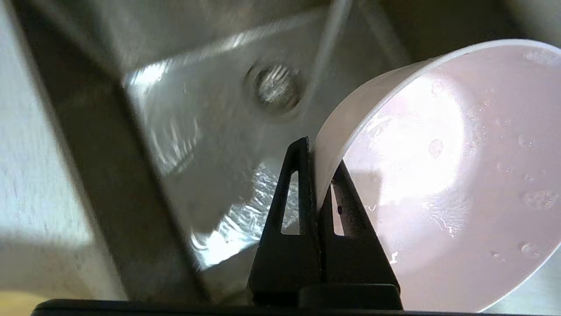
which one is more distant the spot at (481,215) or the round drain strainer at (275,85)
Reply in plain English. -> Between the round drain strainer at (275,85) and the spot at (481,215), the one that lies farther from the camera is the round drain strainer at (275,85).
